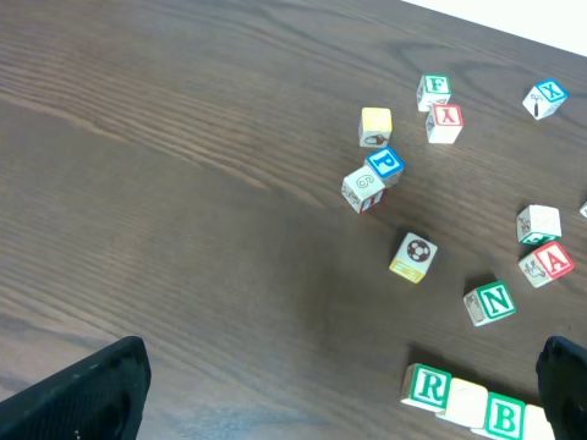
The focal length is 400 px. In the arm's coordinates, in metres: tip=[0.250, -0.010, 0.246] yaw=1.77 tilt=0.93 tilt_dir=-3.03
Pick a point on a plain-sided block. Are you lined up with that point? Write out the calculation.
Plain-sided block: at (537, 219)
Spot straight below the gripper: (302, 402)
Gap right in the image ~ 0.217 m
Gap up in the image ~ 0.162 m
Image right, in the arm's axes = (cos(yaw), sin(yaw)) = (cos(1.77), sin(1.77)) = (-0.198, 0.980)
Image up, in the arm's axes = (-sin(yaw), cos(yaw)) = (-0.980, -0.198)
Move = gap right * image right + gap up * image up = 0.217 * (-0.198, 0.980) + 0.162 * (-0.980, -0.198) = (-0.202, 0.181) m
New position = tip + move = (0.250, -0.010) + (-0.202, 0.181) = (0.048, 0.171) m
Length of the move = sqrt((-0.202)**2 + 0.181**2) = 0.271 m
Lined up (within 0.02 m)? 0.271 >= 0.02, so no
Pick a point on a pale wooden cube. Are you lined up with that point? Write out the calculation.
Pale wooden cube: at (415, 256)
Spot straight below the gripper: (302, 402)
Gap right in the image ~ 0.093 m
Gap up in the image ~ 0.119 m
Image right, in the arm's axes = (cos(yaw), sin(yaw)) = (cos(1.77), sin(1.77)) = (-0.198, 0.980)
Image up, in the arm's axes = (-sin(yaw), cos(yaw)) = (-0.980, -0.198)
Move = gap right * image right + gap up * image up = 0.093 * (-0.198, 0.980) + 0.119 * (-0.980, -0.198) = (-0.135, 0.068) m
New position = tip + move = (0.250, -0.010) + (-0.135, 0.068) = (0.115, 0.058) m
Length of the move = sqrt((-0.135)**2 + 0.068**2) = 0.151 m
Lined up (within 0.02 m)? 0.151 >= 0.02, so no
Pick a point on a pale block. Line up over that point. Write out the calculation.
Pale block: at (377, 116)
Spot straight below the gripper: (302, 402)
Gap right in the image ~ 0.064 m
Gap up in the image ~ 0.274 m
Image right, in the arm's axes = (cos(yaw), sin(yaw)) = (cos(1.77), sin(1.77)) = (-0.198, 0.980)
Image up, in the arm's axes = (-sin(yaw), cos(yaw)) = (-0.980, -0.198)
Move = gap right * image right + gap up * image up = 0.064 * (-0.198, 0.980) + 0.274 * (-0.980, -0.198) = (-0.281, 0.008) m
New position = tip + move = (0.250, -0.010) + (-0.281, 0.008) = (-0.031, -0.002) m
Length of the move = sqrt((-0.281)**2 + 0.008**2) = 0.281 m
Lined up already (within 0.02 m)? 0.281 >= 0.02, so no
